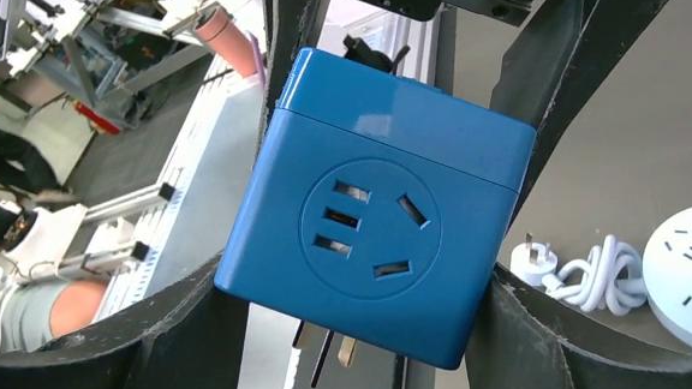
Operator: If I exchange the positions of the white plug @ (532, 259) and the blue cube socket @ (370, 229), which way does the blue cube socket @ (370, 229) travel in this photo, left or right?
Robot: Right.
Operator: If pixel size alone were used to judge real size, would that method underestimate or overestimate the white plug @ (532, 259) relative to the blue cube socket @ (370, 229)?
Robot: Underestimate.
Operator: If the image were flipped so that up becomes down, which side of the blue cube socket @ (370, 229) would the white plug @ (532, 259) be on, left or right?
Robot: Right.
